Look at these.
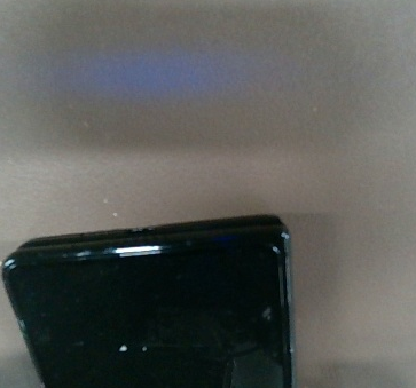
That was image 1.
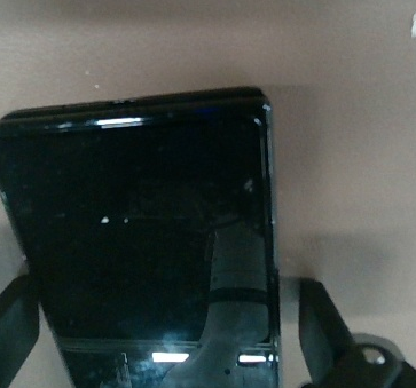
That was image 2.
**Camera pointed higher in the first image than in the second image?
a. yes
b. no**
a.

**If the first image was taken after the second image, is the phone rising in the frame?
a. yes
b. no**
b.

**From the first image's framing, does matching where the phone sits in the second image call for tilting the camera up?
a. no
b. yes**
a.

